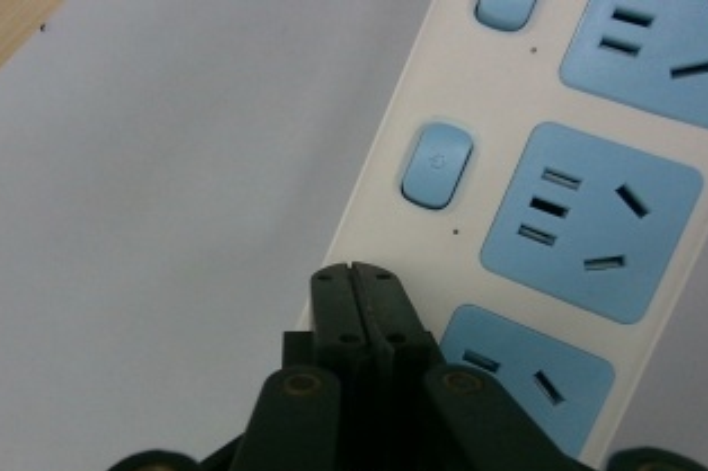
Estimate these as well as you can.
Query: Measured from the camera's view, what's the offset of the power strip located at (x=576, y=113) from the blue rocker switch located at (x=445, y=145) in left/right, up/down and forward/back? In centimeters, please. Round it.
Result: Right 3 centimeters, then up 1 centimeter, then back 0 centimeters.
Query: At a 2.6 centimeters opening, is the blue rocker switch too wide for the gripper fingers? Answer yes or no.
Result: No.
